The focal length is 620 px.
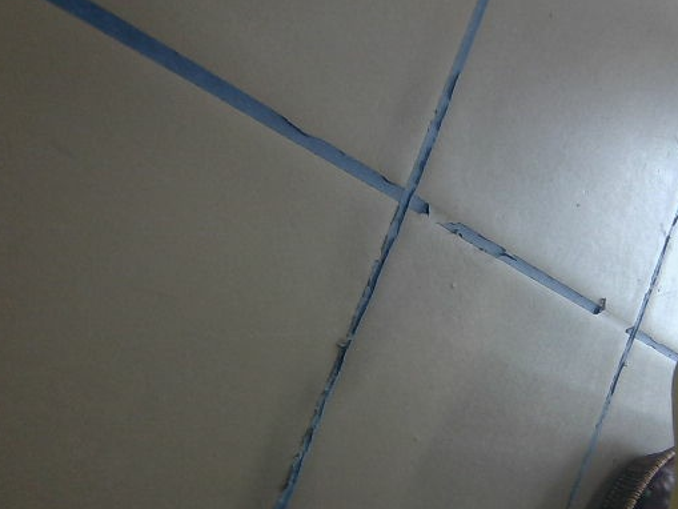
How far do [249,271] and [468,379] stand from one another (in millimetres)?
236

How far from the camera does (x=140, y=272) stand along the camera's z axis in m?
0.328

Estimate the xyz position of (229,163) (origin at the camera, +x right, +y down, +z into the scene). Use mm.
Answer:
(-60, -50, 345)

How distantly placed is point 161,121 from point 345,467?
27.1 cm

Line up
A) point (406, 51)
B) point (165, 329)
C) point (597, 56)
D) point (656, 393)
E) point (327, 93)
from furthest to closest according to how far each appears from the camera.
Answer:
1. point (656, 393)
2. point (597, 56)
3. point (406, 51)
4. point (327, 93)
5. point (165, 329)

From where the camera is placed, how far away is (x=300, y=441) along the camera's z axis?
1.362ft

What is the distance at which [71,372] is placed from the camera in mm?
316

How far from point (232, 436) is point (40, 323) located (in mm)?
136

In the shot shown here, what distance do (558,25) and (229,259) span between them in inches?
13.03

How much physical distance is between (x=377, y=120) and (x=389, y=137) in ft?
0.049

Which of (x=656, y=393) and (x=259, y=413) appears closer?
(x=259, y=413)

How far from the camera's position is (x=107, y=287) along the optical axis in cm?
31.9

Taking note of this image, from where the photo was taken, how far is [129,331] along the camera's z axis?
0.330m

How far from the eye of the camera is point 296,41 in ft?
1.165

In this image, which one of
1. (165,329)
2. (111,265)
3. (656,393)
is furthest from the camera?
(656,393)

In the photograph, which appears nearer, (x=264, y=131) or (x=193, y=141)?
(x=193, y=141)

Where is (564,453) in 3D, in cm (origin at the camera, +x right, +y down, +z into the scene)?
(23.6, 20.9, 63.5)

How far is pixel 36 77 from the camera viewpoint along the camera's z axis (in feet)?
0.926

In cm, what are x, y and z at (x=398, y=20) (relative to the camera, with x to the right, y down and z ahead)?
(3.8, -14.9, 39.6)

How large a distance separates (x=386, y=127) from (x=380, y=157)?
0.80 inches

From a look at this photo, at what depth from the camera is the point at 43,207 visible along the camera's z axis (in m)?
0.294

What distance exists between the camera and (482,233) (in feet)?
1.594

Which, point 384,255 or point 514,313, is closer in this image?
point 384,255
